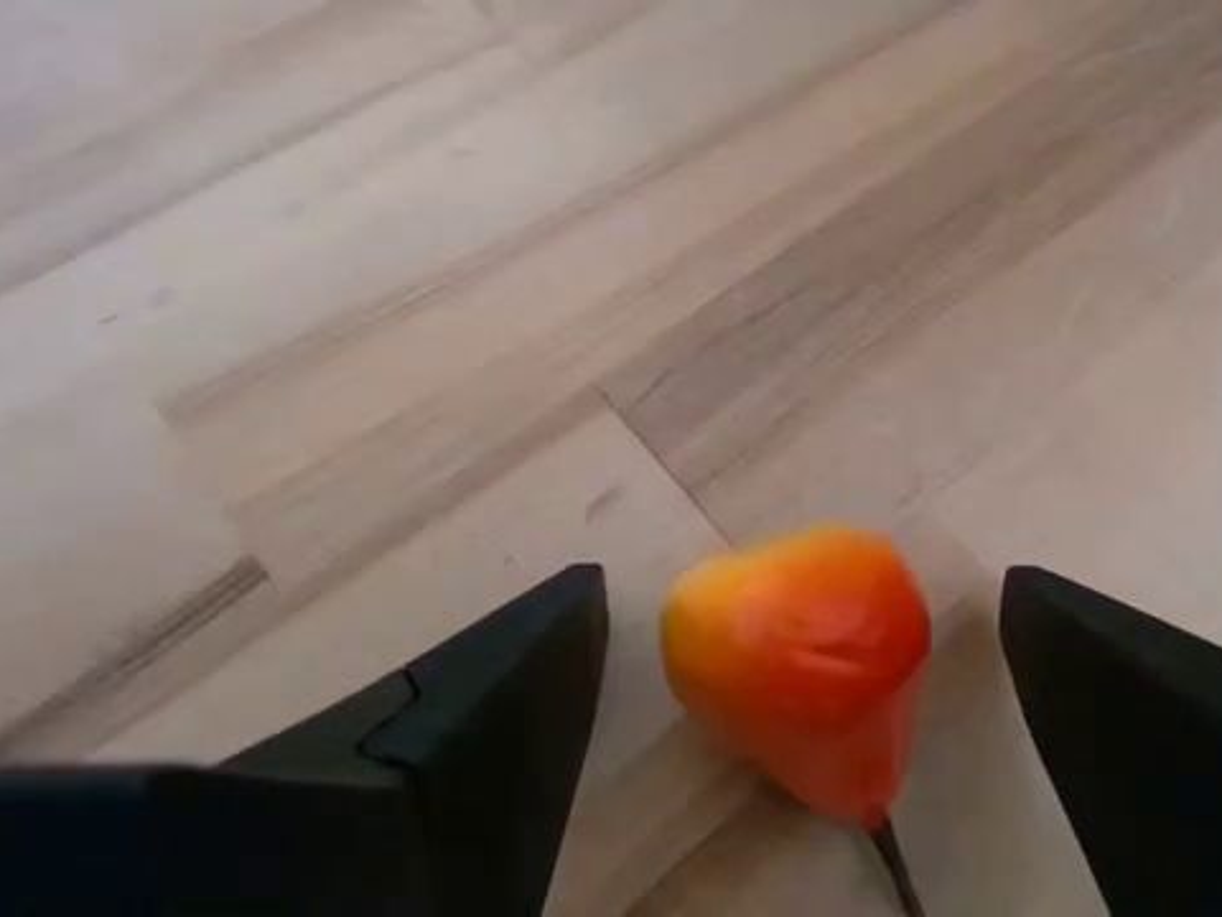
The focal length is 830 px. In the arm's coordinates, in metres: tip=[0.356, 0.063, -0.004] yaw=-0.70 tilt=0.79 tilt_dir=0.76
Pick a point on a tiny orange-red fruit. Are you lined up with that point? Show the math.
Tiny orange-red fruit: at (800, 666)
Going straight down, the gripper lands at: (811, 610)
Gap right in the picture ≈ -0.005 m
Gap up in the picture ≈ -0.011 m
Picture right, in the arm's axes = (cos(yaw), sin(yaw)) = (cos(-0.70), sin(-0.70)) = (0.765, -0.644)
Picture up, in the arm's axes = (-sin(yaw), cos(yaw)) = (0.644, 0.765)
Move = gap right × picture right + gap up × picture up = -0.005 × (0.765, -0.644) + (-0.011) × (0.644, 0.765) = (-0.011, -0.005) m
Goal = tip + move = (0.356, 0.063) + (-0.011, -0.005) = (0.345, 0.058) m
Distance to move = √((-0.011)² + (-0.005)²) = 0.012 m
Lined up (within 0.02 m)? 0.012 < 0.02, so yes
